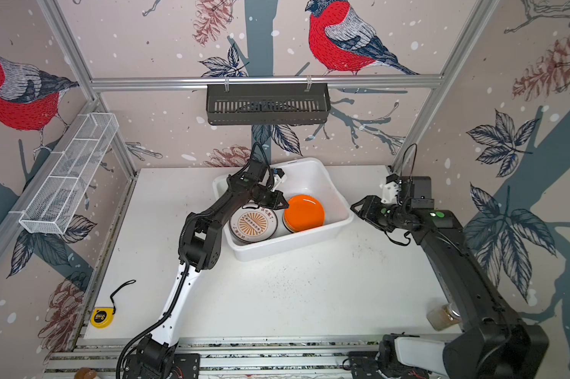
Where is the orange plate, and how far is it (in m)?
(303, 211), 1.026 m
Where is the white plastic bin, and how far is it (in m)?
(312, 176), 1.119 m
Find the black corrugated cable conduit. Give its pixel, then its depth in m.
(153, 327), 0.660 m
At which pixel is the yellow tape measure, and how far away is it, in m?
(100, 317), 0.821 m
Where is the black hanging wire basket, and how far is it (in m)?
(234, 105), 0.955 m
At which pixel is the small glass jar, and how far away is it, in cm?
(446, 315), 75.8 cm
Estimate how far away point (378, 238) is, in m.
1.011
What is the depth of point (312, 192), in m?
1.143
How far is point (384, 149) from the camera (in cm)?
119.4
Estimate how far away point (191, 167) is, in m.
1.273
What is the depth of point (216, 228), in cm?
66.2
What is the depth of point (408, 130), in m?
1.118
